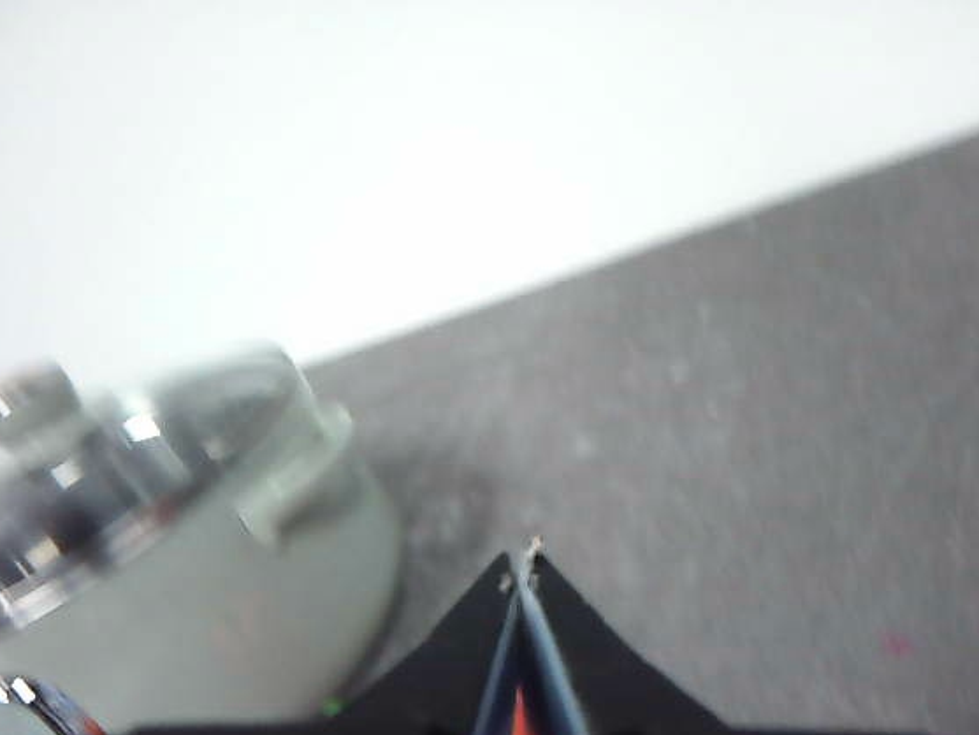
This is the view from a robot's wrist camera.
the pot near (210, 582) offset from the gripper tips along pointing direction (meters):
0.170
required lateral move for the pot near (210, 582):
left
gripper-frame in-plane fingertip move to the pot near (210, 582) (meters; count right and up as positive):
-0.129, -0.111
